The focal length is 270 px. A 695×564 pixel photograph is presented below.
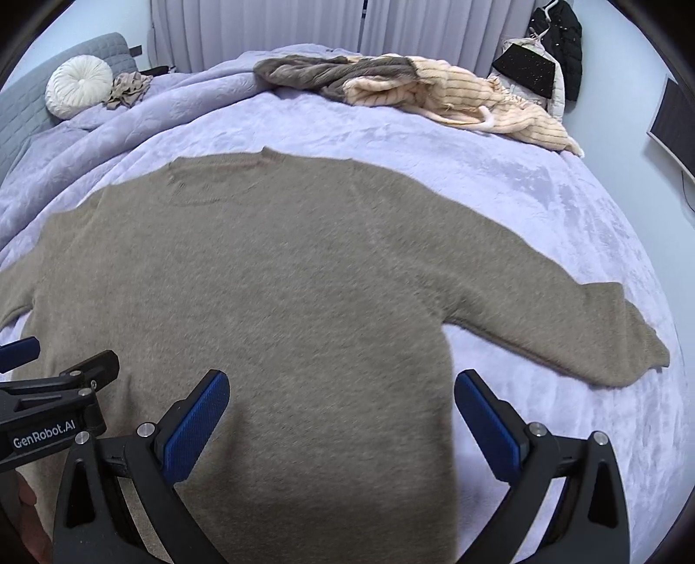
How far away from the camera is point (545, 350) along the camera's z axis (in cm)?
15.8

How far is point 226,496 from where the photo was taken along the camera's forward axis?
0.339ft

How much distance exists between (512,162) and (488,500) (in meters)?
0.448

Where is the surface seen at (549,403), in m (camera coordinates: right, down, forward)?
(0.152, 0.079, 0.138)

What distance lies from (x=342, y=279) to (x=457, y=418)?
4.59 inches

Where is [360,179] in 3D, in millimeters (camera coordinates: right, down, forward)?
(19, -115, 247)

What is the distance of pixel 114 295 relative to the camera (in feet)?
0.553

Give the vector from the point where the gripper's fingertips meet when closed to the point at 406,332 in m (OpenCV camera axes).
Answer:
(0.038, -0.015, 0.028)

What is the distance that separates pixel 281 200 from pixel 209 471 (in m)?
0.223

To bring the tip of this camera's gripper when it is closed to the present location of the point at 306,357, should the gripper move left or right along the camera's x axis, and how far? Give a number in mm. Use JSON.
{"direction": "left", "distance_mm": 22}

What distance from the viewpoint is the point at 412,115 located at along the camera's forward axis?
0.387 meters

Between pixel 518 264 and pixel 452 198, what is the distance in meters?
0.100

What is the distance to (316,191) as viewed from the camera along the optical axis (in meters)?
0.238

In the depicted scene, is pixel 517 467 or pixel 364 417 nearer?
pixel 517 467

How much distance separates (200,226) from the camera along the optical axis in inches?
8.50

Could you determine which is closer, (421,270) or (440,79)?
(421,270)

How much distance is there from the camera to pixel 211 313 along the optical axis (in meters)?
0.169

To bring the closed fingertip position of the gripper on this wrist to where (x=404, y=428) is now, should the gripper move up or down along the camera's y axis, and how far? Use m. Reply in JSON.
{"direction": "down", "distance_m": 0.035}

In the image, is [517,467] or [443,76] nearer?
[517,467]

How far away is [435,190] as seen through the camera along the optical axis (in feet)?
0.846

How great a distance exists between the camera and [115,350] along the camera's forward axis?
0.473 feet

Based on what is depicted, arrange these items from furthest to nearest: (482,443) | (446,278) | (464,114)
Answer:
1. (464,114)
2. (446,278)
3. (482,443)

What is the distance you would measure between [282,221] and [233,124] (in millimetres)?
263

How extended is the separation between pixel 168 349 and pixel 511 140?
0.666 m

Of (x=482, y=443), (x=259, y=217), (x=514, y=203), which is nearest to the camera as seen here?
(x=482, y=443)

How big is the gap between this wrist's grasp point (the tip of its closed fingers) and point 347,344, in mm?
31

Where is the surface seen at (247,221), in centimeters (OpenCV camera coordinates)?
(-8.2, -6.6, 21.9)
